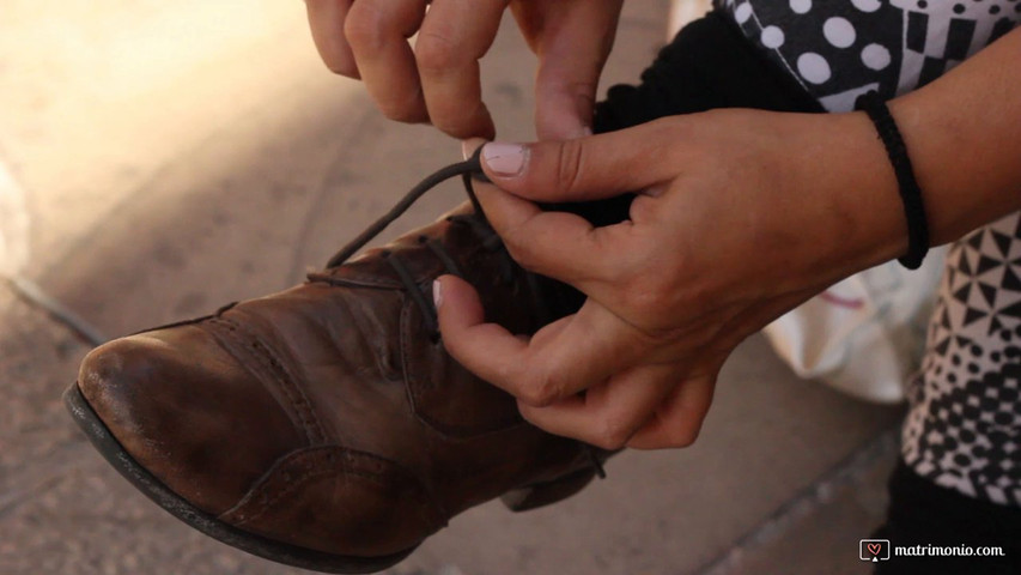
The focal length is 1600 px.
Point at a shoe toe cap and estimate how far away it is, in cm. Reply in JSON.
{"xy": [188, 412], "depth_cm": 54.4}
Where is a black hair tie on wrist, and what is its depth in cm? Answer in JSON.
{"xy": [901, 179], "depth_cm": 51.4}
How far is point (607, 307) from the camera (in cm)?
53.0
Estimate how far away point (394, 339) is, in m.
0.594
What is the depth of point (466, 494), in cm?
61.1
